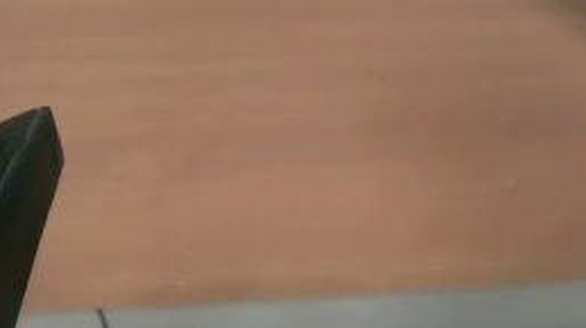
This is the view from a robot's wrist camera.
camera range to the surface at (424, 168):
43.3 centimetres
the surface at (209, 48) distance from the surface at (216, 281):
21.2 centimetres
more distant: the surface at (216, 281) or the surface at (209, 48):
the surface at (209, 48)
